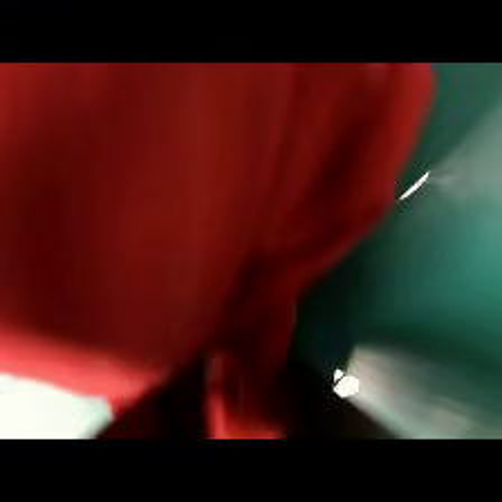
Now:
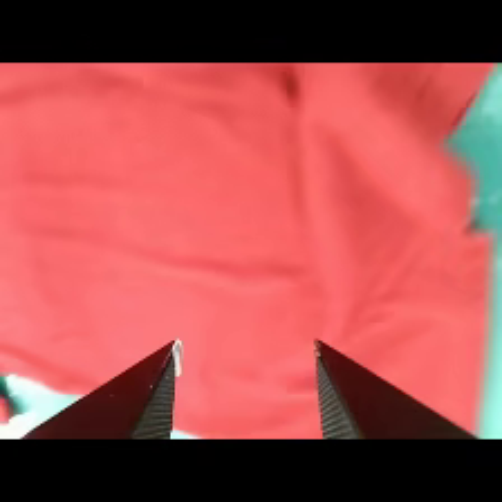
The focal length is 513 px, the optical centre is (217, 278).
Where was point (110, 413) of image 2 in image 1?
on the gripper
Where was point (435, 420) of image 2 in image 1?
on the gripper
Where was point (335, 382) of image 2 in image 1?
on the gripper
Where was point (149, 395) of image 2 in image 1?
on the gripper
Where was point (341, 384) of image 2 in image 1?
on the gripper
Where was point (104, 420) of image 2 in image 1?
on the gripper
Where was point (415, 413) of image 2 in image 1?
on the gripper
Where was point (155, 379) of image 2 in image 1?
on the gripper
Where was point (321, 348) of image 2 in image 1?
on the gripper
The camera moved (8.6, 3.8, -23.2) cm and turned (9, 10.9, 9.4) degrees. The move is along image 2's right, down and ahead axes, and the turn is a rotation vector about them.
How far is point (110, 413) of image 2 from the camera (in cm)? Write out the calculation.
In image 1: it moves with the camera, so can't triangulate
Estimated depth: about 11.6 cm
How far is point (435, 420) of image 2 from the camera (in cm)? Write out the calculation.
In image 1: it moves with the camera, so can't triangulate
Estimated depth: about 10.9 cm
